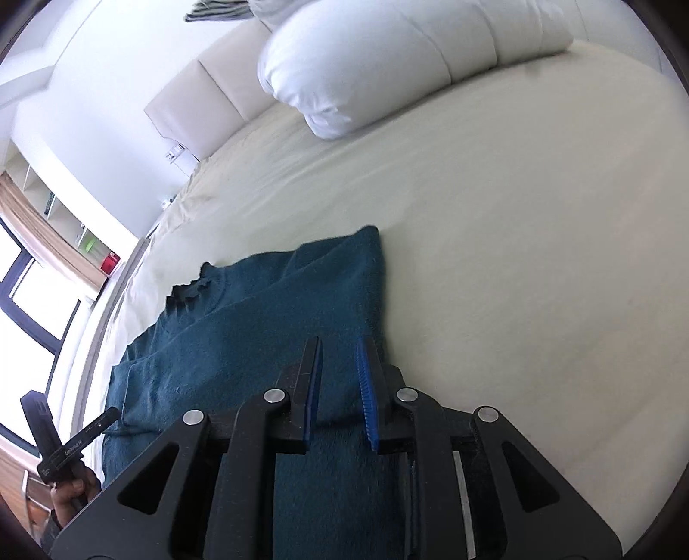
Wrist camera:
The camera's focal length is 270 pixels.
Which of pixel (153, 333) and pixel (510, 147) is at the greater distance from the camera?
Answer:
Pixel (153, 333).
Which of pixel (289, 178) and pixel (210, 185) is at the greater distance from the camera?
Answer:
Pixel (210, 185).
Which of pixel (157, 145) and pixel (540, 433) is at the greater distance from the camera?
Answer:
Pixel (157, 145).
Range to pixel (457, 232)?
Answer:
About 17.8 cm.
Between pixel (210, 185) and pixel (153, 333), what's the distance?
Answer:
About 69.7 cm.
